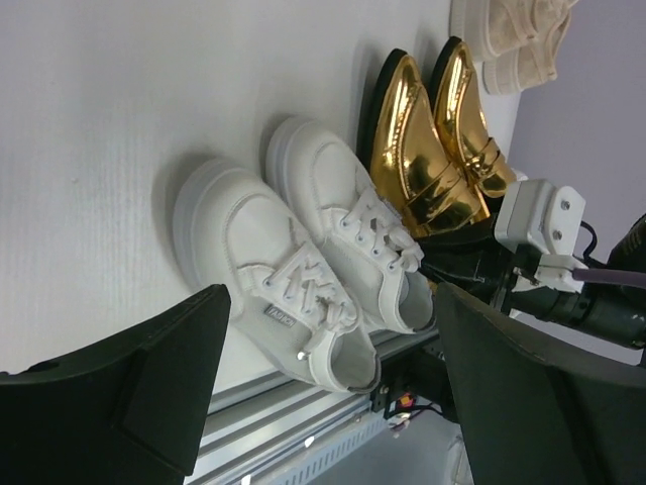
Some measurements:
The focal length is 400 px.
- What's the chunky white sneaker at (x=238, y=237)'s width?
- About 8.4 cm, judging by the image.
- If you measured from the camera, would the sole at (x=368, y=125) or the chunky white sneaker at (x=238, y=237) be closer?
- Closer: the chunky white sneaker
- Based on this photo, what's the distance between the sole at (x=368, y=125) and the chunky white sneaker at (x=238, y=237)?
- Around 18.8 cm, point to point.
